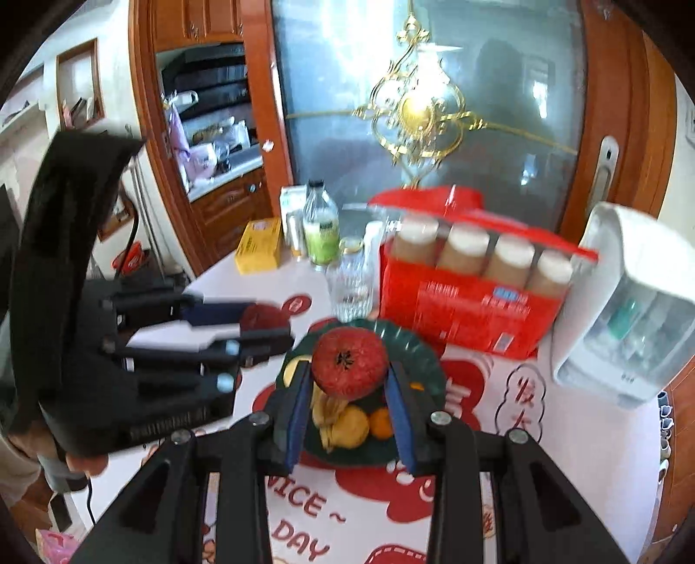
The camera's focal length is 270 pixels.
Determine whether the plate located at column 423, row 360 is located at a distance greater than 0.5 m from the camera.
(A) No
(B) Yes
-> A
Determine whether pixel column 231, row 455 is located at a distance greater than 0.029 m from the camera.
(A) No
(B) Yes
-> B
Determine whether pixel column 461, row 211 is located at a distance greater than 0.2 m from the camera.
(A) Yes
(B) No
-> A
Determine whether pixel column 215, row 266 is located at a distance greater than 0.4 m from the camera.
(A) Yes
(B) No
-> A
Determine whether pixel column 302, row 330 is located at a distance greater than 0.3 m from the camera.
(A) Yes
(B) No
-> A
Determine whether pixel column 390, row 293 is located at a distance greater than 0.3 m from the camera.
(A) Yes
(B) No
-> A
